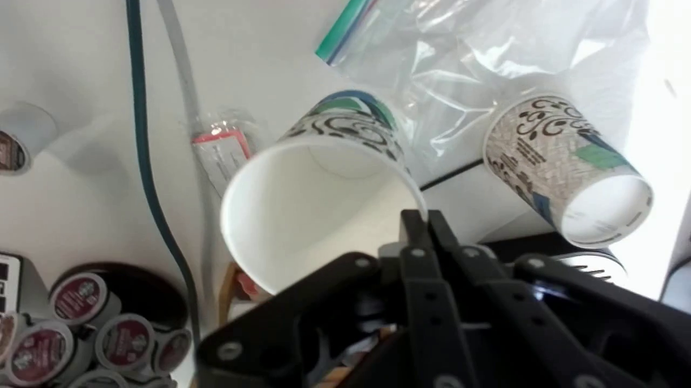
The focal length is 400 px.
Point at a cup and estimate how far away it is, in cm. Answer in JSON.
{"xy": [548, 154], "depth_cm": 28.0}
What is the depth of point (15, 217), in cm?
39.0
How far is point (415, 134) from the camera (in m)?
0.35
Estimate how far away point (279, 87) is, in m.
0.32
